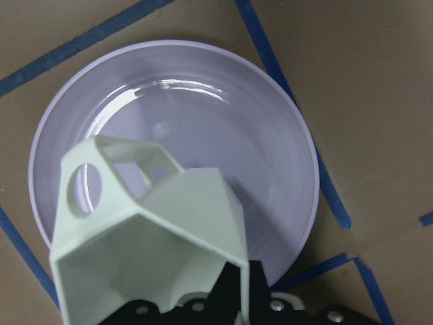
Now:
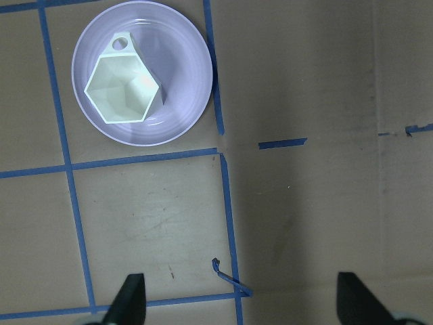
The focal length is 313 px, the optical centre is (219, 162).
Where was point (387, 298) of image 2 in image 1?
out of view
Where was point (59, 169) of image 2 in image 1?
out of view
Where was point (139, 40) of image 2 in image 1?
[141, 122]
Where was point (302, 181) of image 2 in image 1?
out of view
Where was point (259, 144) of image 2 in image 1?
[421, 219]
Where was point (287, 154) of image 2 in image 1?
out of view
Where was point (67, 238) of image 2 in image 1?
out of view
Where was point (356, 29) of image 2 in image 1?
out of view
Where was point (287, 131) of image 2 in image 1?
out of view
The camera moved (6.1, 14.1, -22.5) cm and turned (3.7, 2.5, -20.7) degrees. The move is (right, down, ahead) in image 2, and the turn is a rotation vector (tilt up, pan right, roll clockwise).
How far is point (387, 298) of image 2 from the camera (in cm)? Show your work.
Same point in image 1: out of view, so can't triangulate
Estimated depth ≈ 51.2 cm
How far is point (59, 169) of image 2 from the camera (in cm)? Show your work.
Same point in image 1: out of view, so can't triangulate
Estimated depth ≈ 48.3 cm
